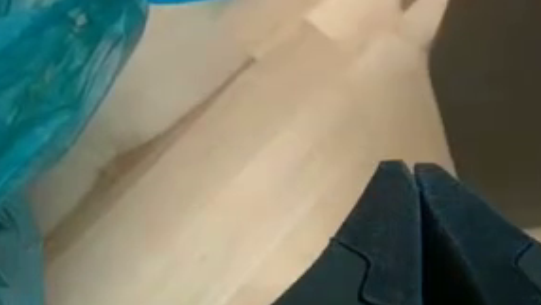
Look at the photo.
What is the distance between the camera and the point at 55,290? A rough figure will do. approx. 0.34 meters
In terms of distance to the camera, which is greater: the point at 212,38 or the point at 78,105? the point at 212,38
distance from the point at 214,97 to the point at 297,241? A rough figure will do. approx. 0.10 meters
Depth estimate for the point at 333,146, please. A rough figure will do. approx. 0.38 meters
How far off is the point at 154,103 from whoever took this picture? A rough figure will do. approx. 0.37 meters
